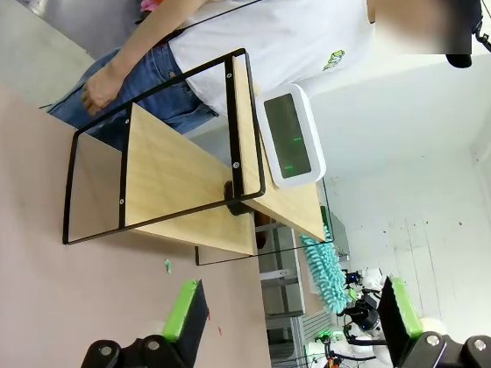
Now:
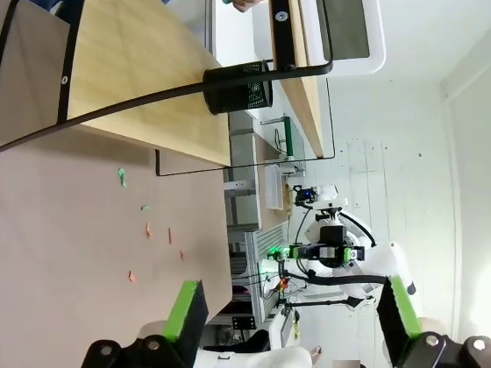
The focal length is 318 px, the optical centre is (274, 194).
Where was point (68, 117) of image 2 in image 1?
[126, 225]
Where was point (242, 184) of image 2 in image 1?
[285, 272]
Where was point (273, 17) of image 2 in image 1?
[233, 165]
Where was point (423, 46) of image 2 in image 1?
[444, 117]
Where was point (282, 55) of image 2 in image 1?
[238, 189]
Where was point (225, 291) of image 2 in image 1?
[264, 364]
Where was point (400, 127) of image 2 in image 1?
[437, 200]
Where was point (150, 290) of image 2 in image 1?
hidden
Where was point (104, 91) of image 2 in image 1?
[148, 208]
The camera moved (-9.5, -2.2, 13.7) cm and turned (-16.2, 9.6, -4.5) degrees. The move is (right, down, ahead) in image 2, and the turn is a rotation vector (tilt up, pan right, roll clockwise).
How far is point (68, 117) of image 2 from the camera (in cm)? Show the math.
Match in image 1: (126, 225)
Lens distortion: too large to triangulate
Estimated depth ≈ 21.0 cm
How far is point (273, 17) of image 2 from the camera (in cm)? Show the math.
Match in image 1: (233, 165)
Lens distortion: too large to triangulate
Estimated depth ≈ 17.8 cm
